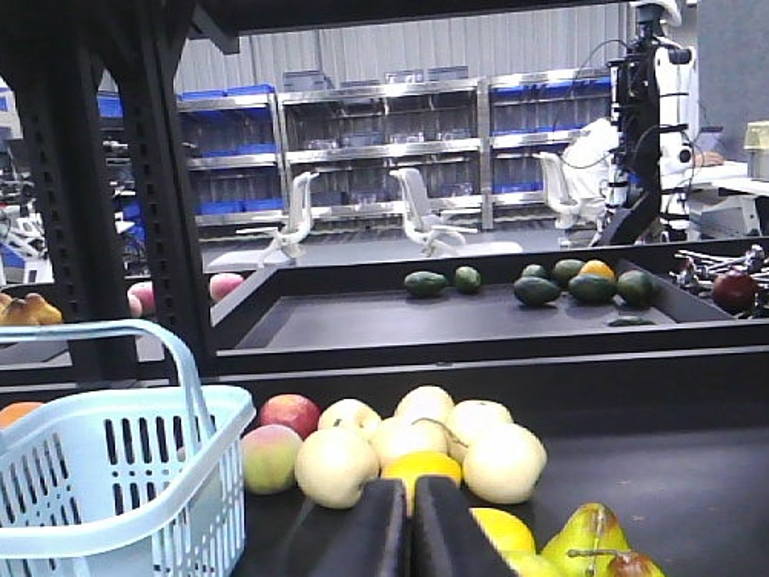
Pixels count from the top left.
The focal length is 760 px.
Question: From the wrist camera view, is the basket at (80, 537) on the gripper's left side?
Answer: Yes

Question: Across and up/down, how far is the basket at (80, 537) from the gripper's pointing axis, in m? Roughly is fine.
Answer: 0.19 left and 0.20 down

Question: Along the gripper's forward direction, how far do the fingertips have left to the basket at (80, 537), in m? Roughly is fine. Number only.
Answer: 0.28

